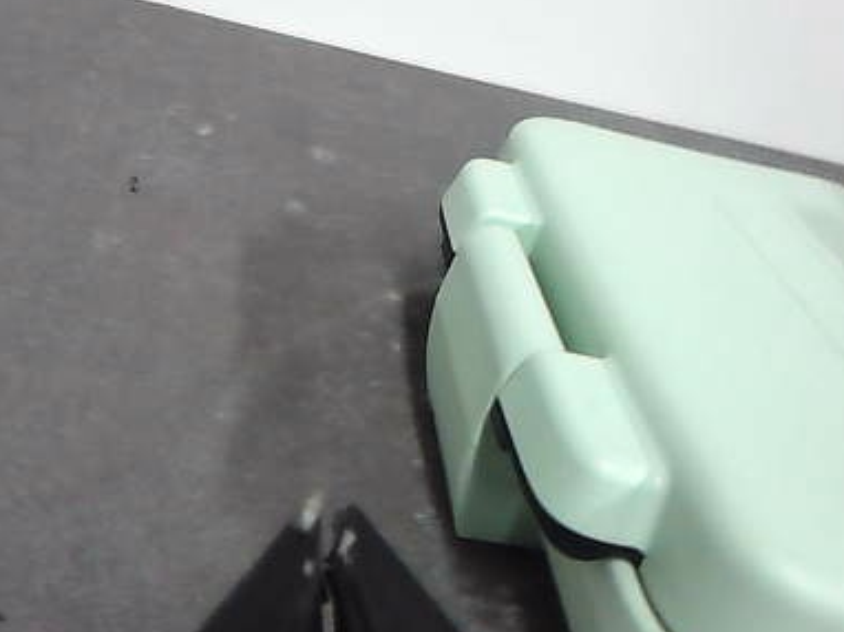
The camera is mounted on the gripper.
By how much should the gripper move forward to bring its tips level with the lid at <805, 456>? Roughly is fine. ~11cm.
Right or left: which way to slide the gripper toward the lid at <805, 456>? Right.
